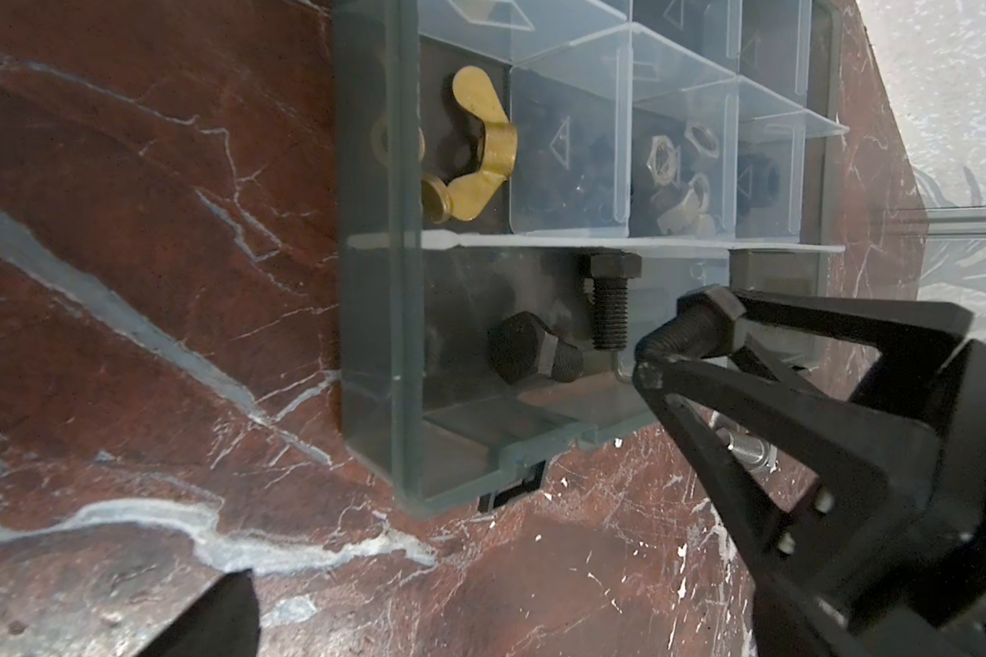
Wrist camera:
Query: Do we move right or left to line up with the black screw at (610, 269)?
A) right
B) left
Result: A
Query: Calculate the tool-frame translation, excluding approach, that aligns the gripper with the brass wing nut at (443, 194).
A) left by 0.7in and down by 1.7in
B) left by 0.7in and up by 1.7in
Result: B
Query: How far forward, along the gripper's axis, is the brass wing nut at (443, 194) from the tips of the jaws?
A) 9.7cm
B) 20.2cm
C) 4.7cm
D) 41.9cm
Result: A
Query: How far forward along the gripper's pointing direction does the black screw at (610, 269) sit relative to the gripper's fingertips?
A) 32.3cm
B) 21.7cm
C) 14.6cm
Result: C
